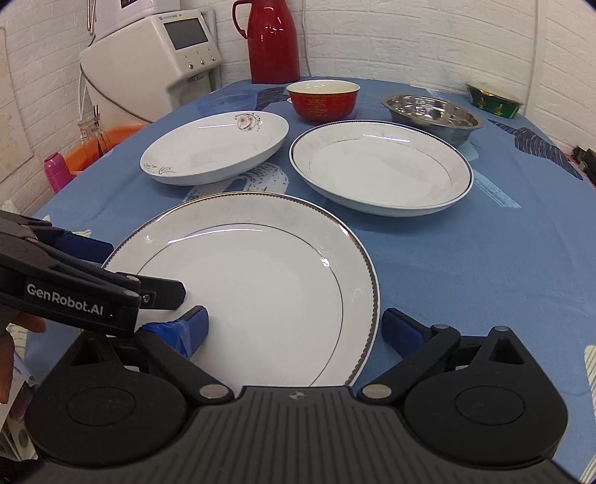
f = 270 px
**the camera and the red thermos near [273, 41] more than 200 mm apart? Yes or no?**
yes

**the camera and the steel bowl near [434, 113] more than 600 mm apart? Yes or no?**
no

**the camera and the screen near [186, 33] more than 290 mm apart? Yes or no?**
yes

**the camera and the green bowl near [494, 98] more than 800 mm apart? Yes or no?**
no

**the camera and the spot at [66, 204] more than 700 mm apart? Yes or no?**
no

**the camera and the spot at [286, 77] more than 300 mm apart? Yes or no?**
yes

